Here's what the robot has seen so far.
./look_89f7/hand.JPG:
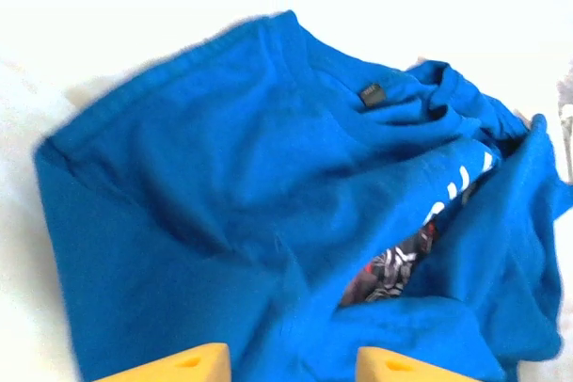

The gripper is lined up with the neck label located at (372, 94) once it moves 0.055 m right and 0.042 m up.
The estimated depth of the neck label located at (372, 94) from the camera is 0.264 m.
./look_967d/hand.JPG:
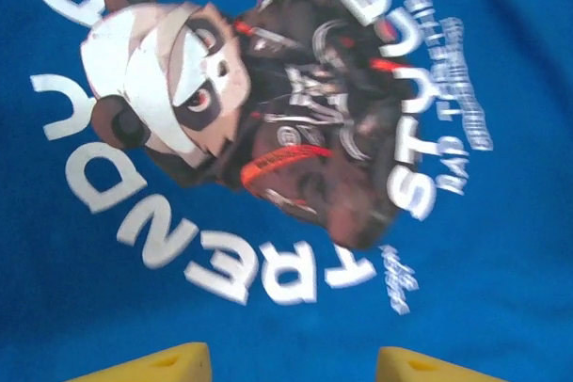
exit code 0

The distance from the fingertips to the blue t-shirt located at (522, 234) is 0.216 m.
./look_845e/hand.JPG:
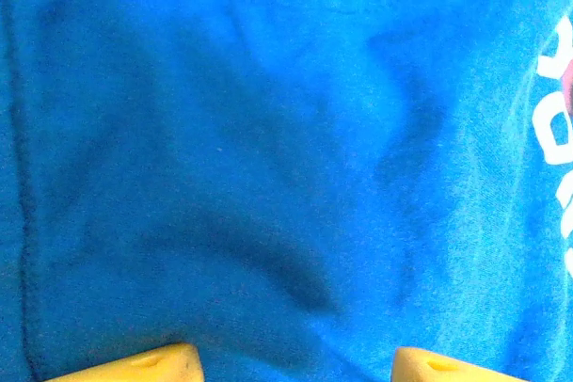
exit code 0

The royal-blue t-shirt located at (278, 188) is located 0.045 m from the end effector's fingertips.
